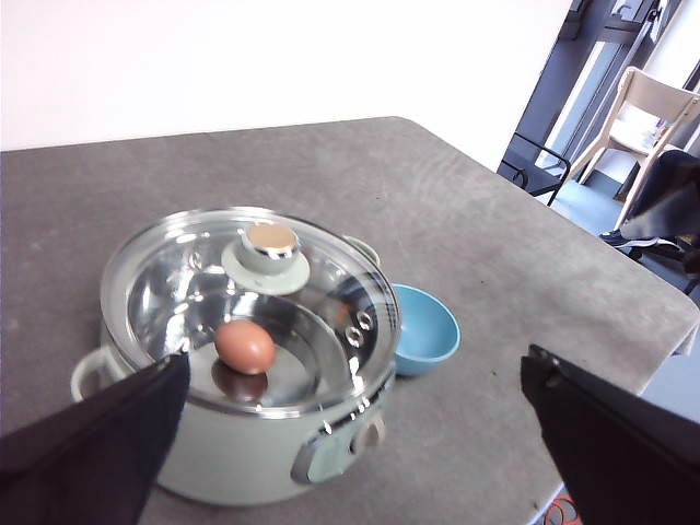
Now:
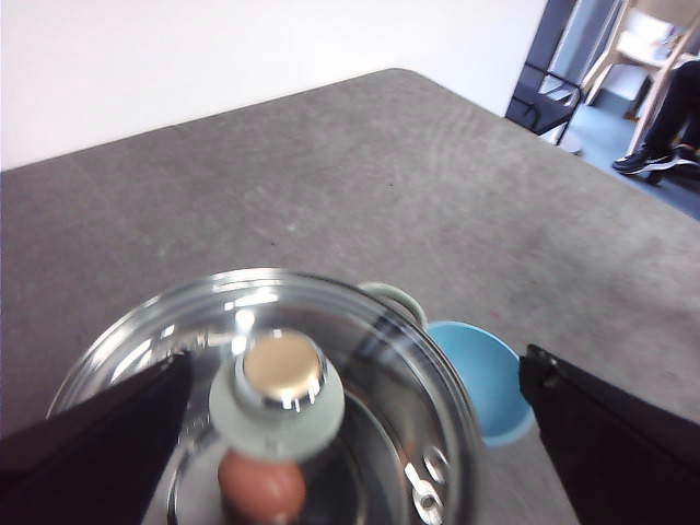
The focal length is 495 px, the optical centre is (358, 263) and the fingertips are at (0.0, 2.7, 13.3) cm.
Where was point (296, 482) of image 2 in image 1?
[269, 347]
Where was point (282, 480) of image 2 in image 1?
[260, 343]
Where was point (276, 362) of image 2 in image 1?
[267, 236]
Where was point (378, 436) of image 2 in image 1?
[328, 336]
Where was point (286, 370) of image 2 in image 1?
[273, 241]
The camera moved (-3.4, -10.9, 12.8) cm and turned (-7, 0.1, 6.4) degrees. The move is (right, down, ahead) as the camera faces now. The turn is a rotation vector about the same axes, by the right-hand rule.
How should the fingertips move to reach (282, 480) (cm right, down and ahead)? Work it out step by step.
Match in image 1: (260, 343)
Lens distortion: small
With the camera's turn undone = (260, 343) rotated by (7, -0.1, -6.4) degrees = (266, 292)
Shift in y = 292 - 480 = -188 px
Pixels from centre = 292 - 263 = 29 px
Depth = (focal length × move down - pixels from centre × move ahead) / shift = (495 × (-10.9) - 29 × 12.8) / (-188) = (-5395.5 - 371.2) / (-188) = -5766.7 / (-188) = 30.7 cm
Right of the camera = (x - centre x) × depth / focal length = (282 - 358) × 30.7 / 495 = -4.7 cm
Down from the camera = (y - centre y) × depth / focal length = (480 - 263) × 30.7 / 495 = 13.5 cm
From the fingertips = (right, down, depth) - fingertips = (-4.7, 13.5, 30.7) - (0.0, 2.7, 13.3) = (-4.7, 10.8, 17.4) cm
If I closed now, would that point be between the fingertips? no
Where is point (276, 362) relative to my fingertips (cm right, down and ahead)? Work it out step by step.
Match in image 1: (267, 236)
Lens distortion: small
With the camera's turn undone = (267, 236) rotated by (7, -0.1, -6.4) degrees = (259, 185)
Shift in y = 185 - 362 = -177 px
Pixels from centre = 185 - 263 = -78 px
Depth = (focal length × move down - pixels from centre × move ahead) / shift = (495 × (-10.9) - (-78) × 12.8) / (-177) = (-5395.5 - (-998.4)) / (-177) = -4397.1 / (-177) = 24.8 cm
Right of the camera = (x - centre x) × depth / focal length = (276 - 358) × 24.8 / 495 = -4.1 cm
Down from the camera = (y - centre y) × depth / focal length = (362 - 263) × 24.8 / 495 = 5.0 cm
From the fingertips = (right, down, depth) - fingertips = (-4.1, 5.0, 24.8) - (0.0, 2.7, 13.3) = (-4.1, 2.3, 11.5) cm
If I closed now, would that point be between the fingertips? no
